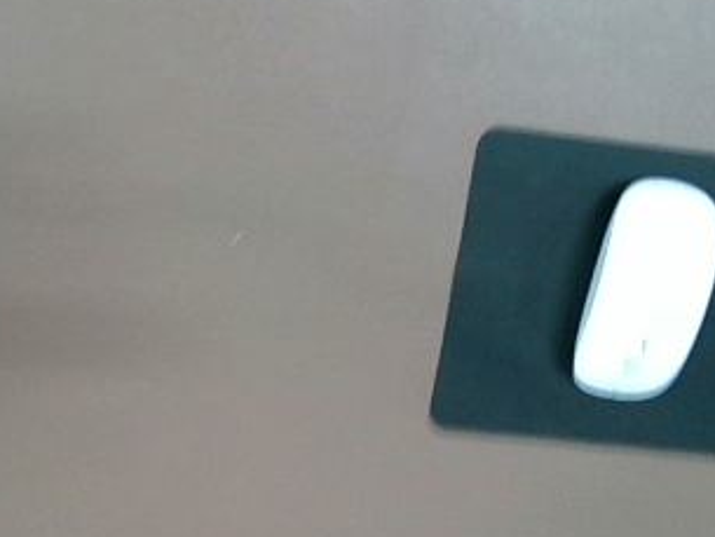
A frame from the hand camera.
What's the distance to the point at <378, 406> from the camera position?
49 centimetres.

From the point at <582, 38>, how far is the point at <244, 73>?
Around 16 centimetres.

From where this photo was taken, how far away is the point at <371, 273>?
Approximately 47 centimetres.

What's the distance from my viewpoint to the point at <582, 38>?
46 centimetres or so.

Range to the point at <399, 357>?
The camera is 48 centimetres from the point at <399, 357>.

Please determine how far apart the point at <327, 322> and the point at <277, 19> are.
Approximately 15 centimetres.

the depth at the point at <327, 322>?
47 centimetres, roughly.

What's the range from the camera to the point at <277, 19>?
It's about 43 centimetres away.

